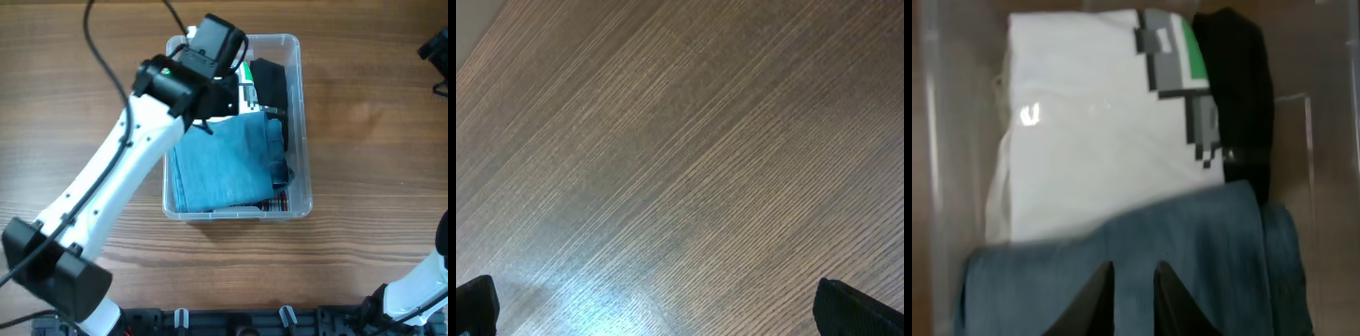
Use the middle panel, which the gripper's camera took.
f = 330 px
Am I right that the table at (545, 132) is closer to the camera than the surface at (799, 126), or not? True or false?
false
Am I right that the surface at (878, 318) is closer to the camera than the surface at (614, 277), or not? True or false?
true
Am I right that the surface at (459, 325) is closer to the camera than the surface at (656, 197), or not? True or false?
true
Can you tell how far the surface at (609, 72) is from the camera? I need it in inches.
That's 11 inches.
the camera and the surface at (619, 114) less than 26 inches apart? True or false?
true
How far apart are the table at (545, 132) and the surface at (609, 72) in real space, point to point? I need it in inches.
Best guess: 3 inches.
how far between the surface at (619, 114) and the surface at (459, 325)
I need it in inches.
9 inches
